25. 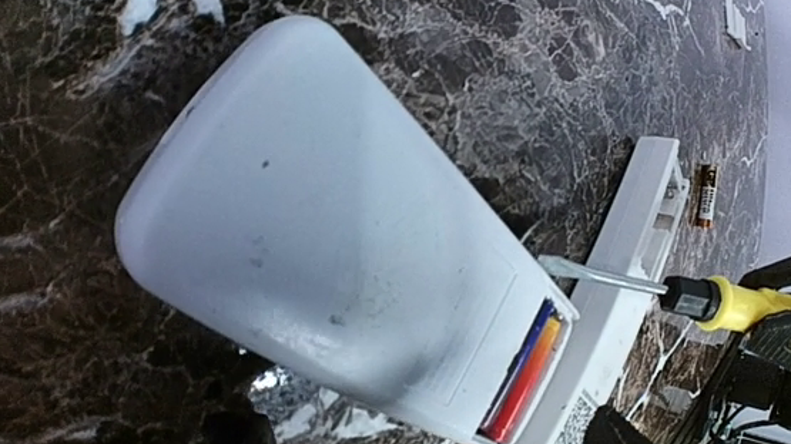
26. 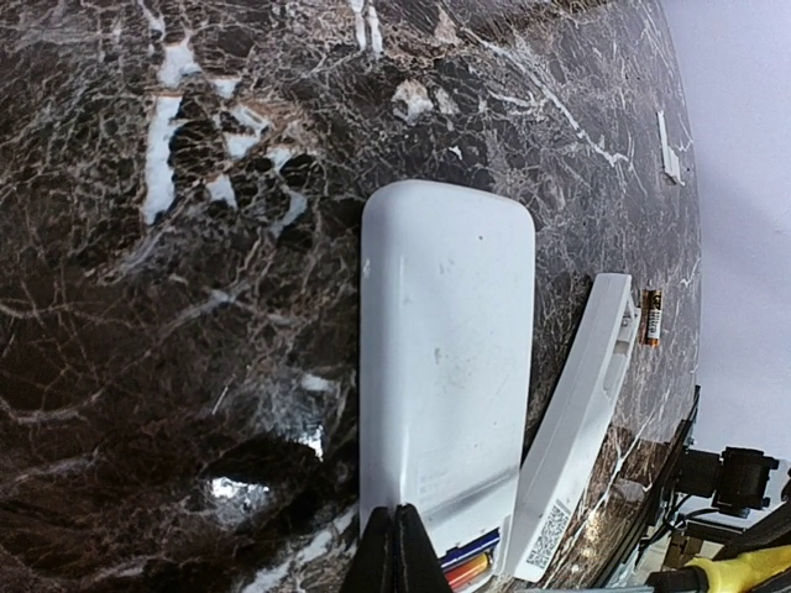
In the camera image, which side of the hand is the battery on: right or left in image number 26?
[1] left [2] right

2

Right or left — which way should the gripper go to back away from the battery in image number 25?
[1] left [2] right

1

